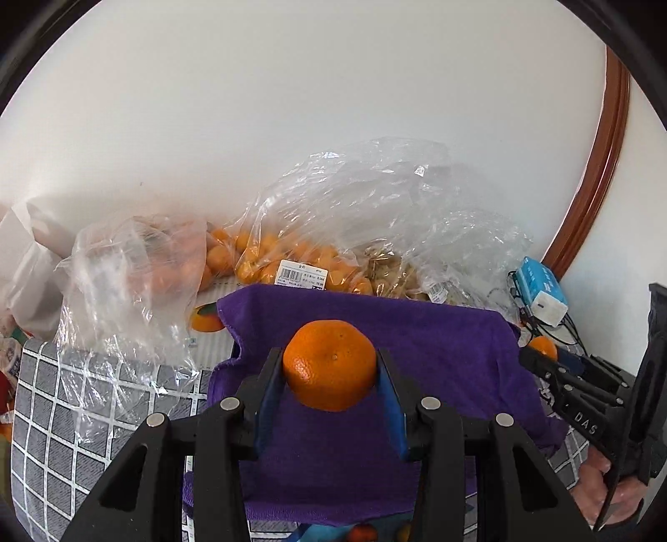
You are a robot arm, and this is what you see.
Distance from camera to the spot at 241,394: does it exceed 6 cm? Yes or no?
yes
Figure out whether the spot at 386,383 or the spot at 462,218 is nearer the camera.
the spot at 386,383
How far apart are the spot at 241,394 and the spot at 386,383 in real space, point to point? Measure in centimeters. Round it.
5 cm
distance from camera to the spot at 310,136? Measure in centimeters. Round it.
28 cm
